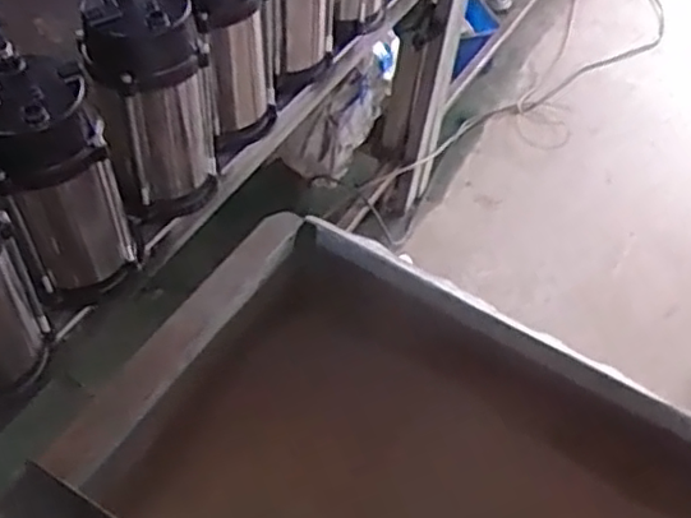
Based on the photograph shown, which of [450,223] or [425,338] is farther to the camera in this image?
[450,223]

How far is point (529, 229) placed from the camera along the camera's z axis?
6.702 feet

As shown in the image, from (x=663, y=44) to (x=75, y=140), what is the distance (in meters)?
2.236

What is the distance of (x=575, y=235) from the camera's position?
6.685 feet

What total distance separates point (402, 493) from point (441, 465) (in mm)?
59

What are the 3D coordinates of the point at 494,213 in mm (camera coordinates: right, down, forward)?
(392, -119, 2058)

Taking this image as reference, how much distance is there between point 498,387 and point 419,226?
1081 millimetres

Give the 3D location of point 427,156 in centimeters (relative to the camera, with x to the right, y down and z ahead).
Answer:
(19.7, -24.8, 189.2)

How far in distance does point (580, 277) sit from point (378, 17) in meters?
1.033

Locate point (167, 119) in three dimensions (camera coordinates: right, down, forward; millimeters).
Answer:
(-188, -148, 824)

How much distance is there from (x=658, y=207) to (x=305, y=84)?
1.334 m

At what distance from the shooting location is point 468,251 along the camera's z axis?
6.569 feet

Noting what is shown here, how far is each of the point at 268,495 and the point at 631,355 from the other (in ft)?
3.705

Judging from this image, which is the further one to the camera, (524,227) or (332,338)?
(524,227)

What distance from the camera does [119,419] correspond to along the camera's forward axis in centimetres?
78.1

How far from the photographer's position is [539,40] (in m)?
2.370

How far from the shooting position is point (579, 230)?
2050mm

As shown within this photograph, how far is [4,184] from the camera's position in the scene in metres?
0.678

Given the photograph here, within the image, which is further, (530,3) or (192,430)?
(530,3)

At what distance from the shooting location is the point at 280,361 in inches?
39.09

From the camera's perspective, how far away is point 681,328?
184.2 cm

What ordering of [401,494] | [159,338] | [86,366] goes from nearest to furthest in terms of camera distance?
[159,338]
[401,494]
[86,366]

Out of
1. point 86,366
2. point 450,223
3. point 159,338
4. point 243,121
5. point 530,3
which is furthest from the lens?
point 530,3
